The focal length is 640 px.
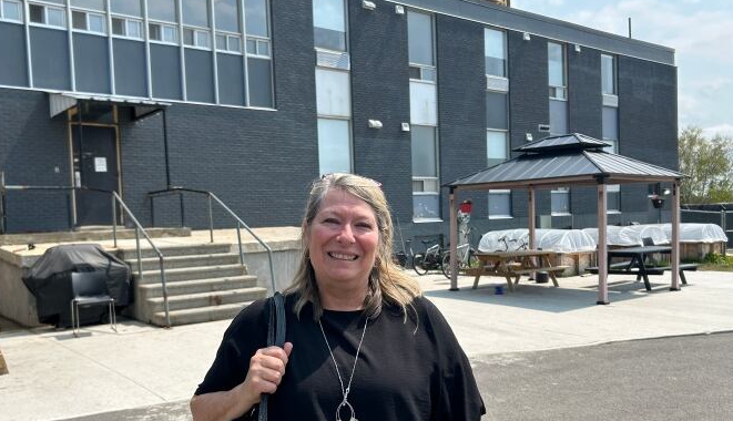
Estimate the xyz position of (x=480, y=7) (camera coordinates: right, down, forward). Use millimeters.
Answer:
(3823, -6816, 21613)

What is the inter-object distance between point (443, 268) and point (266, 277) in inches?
233

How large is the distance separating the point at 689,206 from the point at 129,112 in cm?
3052

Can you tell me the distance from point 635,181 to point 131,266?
9.18 metres

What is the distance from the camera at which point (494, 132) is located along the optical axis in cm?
2236

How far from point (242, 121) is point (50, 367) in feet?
31.8

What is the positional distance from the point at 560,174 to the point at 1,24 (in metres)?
11.1

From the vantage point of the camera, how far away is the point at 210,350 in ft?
24.8

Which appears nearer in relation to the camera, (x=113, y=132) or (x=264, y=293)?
(x=264, y=293)

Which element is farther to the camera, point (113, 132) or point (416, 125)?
point (416, 125)

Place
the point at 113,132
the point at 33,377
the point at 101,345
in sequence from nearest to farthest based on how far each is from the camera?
the point at 33,377
the point at 101,345
the point at 113,132

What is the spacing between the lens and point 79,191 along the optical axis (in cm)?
1327

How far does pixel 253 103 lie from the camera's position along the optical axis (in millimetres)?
16118

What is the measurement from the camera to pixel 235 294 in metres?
10.1

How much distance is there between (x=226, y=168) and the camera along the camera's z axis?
1549cm

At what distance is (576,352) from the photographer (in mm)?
7269

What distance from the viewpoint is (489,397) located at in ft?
18.1

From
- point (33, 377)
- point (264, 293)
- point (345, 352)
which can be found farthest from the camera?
point (264, 293)

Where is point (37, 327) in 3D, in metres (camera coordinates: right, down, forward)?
(-5.02, 1.78, 9.64)

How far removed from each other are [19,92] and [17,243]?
3.50 meters

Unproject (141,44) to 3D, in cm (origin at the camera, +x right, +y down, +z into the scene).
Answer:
(-504, -371, 1429)

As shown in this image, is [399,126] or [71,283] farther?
[399,126]

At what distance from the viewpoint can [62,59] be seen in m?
13.2
